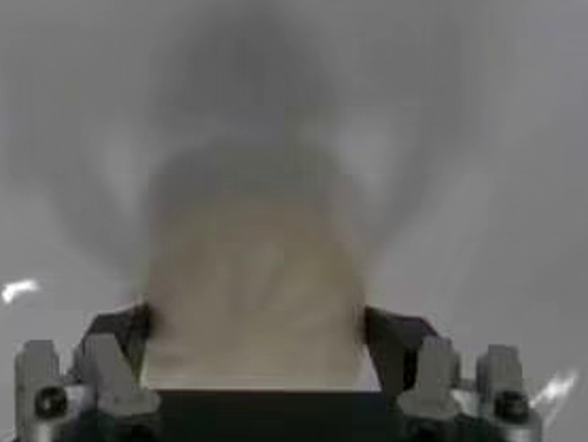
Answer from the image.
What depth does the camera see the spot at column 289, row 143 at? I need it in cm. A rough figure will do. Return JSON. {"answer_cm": 25}
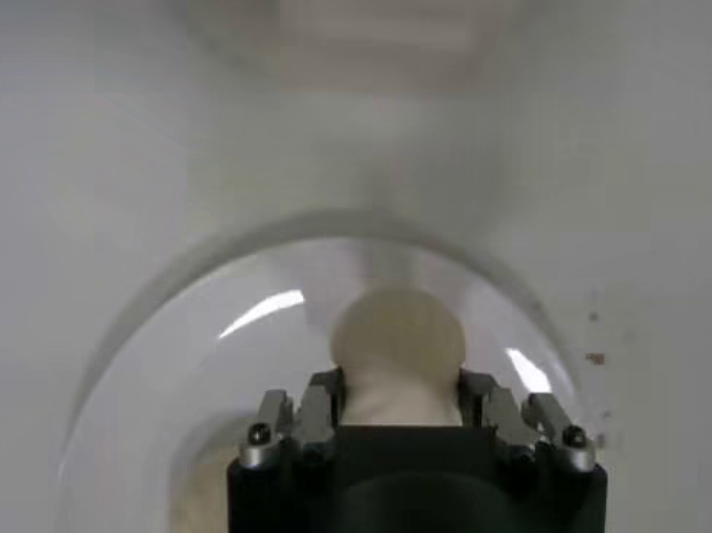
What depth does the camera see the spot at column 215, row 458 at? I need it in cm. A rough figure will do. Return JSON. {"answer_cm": 30}
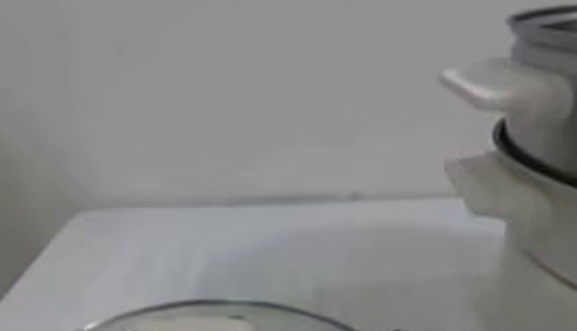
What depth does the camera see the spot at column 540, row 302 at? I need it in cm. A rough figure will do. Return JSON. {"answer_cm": 35}
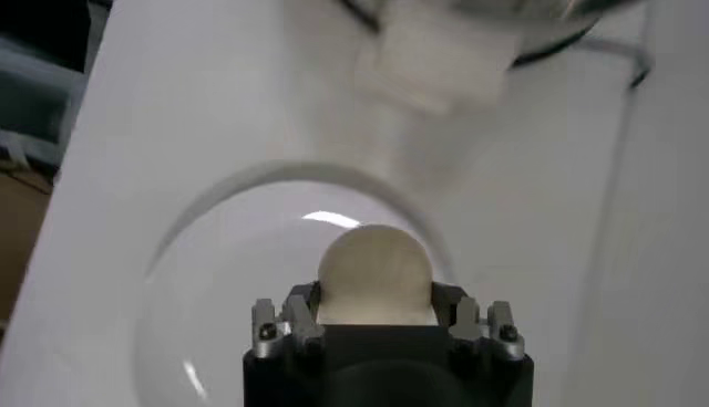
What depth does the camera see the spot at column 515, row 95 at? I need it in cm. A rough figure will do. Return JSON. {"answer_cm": 43}
